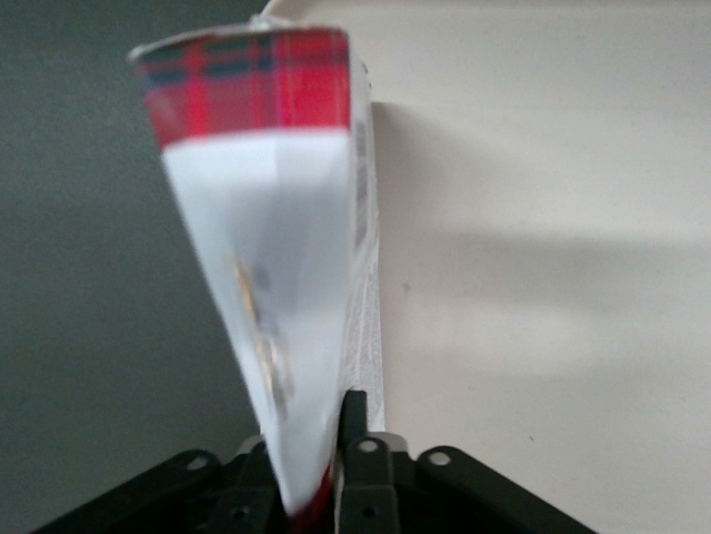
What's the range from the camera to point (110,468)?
23.3 centimeters.
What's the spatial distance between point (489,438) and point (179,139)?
20.4 centimeters.
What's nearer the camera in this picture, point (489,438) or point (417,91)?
Point (417,91).
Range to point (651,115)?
18.5 centimeters.
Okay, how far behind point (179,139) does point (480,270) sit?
12.1 centimeters.
